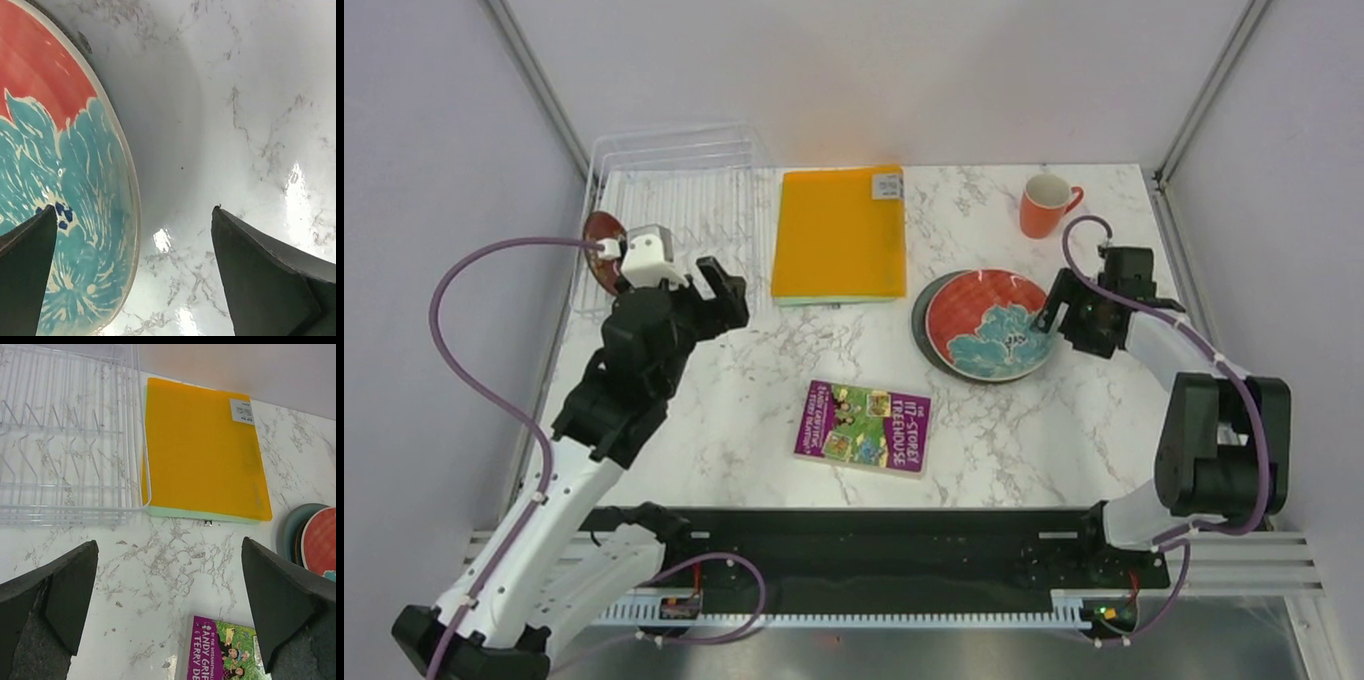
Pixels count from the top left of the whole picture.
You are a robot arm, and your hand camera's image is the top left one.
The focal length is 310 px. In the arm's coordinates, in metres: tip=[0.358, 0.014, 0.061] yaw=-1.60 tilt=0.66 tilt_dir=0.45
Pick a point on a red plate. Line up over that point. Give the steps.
Red plate: at (5, 157)
Where the gripper would land: (133, 216)
Gap right in the picture: about -0.087 m
Gap up in the picture: about 0.019 m
Picture right, in the arm's axes = (cos(yaw), sin(yaw)) = (cos(-1.60), sin(-1.60)) = (-0.029, -1.000)
Picture up, in the arm's axes = (-sin(yaw), cos(yaw)) = (1.000, -0.029)
Move = gap right * picture right + gap up * picture up = -0.087 * (-0.029, -1.000) + 0.019 * (1.000, -0.029) = (0.022, 0.086) m
Target = tip + move = (0.358, 0.014) + (0.022, 0.086) = (0.380, 0.100) m
Distance to move = sqrt(0.022^2 + 0.086^2) = 0.089 m
Lined up before moving (within 0.02 m)? 0.089 >= 0.02, so no
